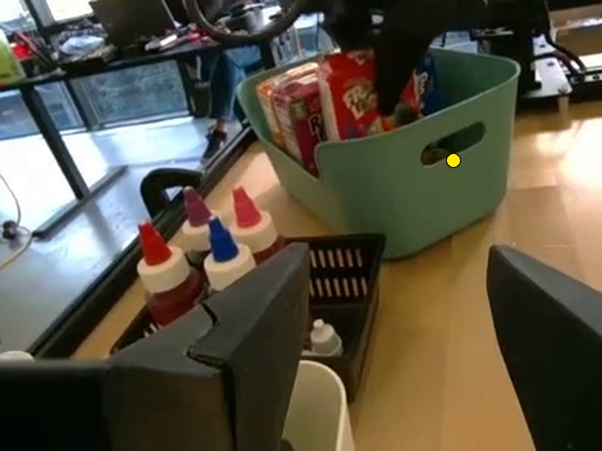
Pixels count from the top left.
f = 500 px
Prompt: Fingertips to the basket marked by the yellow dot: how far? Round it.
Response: Roughly 27cm

